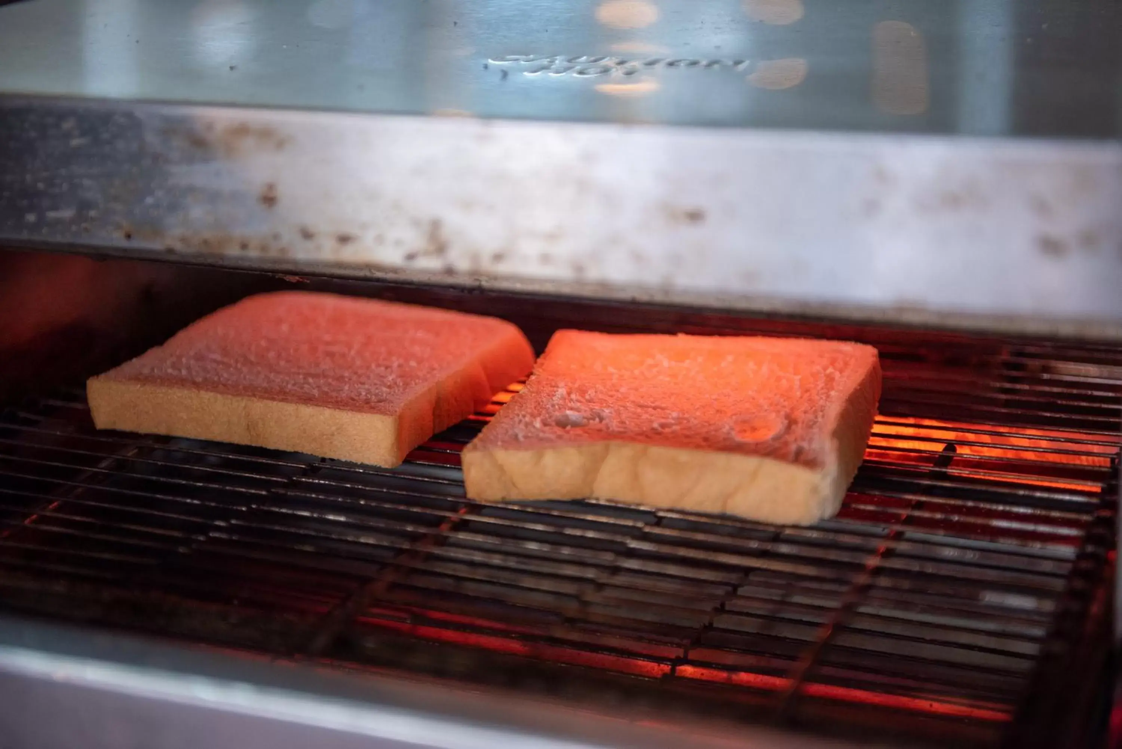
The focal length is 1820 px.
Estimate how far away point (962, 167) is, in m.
0.345
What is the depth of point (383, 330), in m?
0.618
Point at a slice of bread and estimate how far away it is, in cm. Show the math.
Pixel: (315, 376)
Edges: (86, 393), (531, 362)
Size in the image = √((531 - 86)² + (393 - 362)²) = 446 px
Actual size ≈ 14.0 cm
Distance from the camera = focal length × actual size / size in the image = 1820 × 14.0 / 446 = 57.1 cm
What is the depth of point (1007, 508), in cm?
50.0
